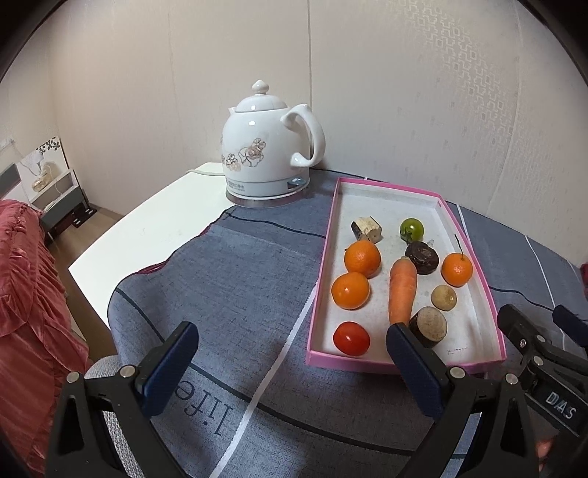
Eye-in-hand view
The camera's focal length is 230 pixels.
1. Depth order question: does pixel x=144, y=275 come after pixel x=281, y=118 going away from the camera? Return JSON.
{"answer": false}
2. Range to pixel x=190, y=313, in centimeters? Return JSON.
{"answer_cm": 20.3}
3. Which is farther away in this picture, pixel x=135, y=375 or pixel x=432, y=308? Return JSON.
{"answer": "pixel x=432, y=308"}
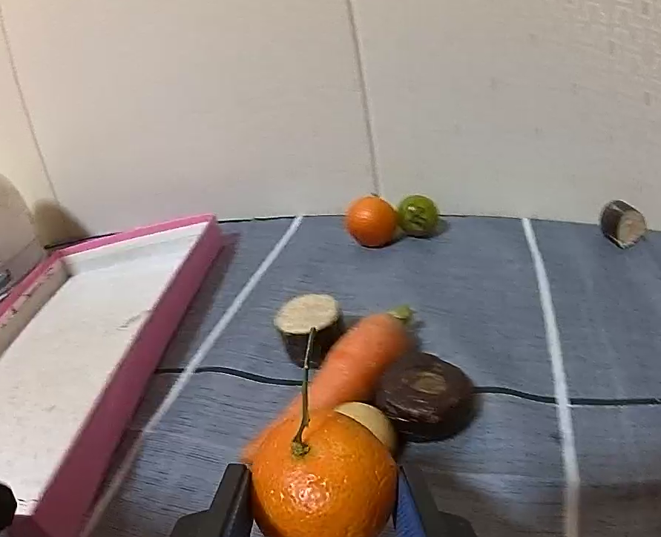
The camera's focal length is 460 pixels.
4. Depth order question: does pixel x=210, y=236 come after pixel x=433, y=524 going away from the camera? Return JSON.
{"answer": true}
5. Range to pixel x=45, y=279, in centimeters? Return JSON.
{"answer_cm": 38.5}
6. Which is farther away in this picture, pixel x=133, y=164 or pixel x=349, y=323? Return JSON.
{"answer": "pixel x=133, y=164"}
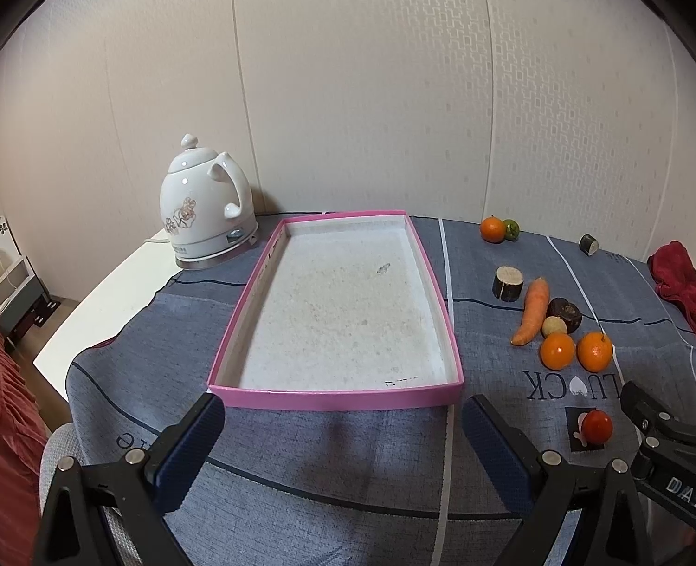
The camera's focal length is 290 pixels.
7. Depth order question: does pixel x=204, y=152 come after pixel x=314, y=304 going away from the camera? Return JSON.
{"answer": true}
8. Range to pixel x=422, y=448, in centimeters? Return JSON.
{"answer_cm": 16.4}
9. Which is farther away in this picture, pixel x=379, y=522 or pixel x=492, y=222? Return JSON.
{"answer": "pixel x=492, y=222"}
